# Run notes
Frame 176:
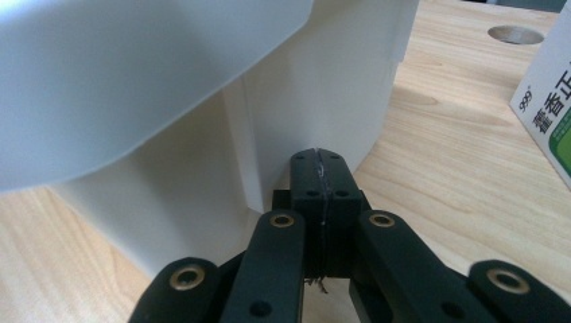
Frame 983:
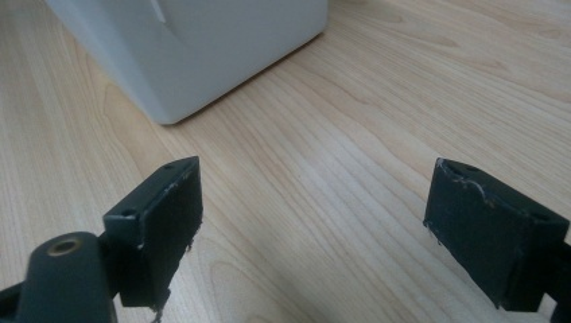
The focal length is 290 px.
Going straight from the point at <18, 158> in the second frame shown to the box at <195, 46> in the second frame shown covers one hundred forty-one millimetres.
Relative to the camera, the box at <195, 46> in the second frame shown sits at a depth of one hundred sixty-seven millimetres.
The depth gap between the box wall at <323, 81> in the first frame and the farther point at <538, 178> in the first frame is eighty-one millimetres.
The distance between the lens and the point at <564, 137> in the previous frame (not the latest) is one hundred sixty-nine millimetres.
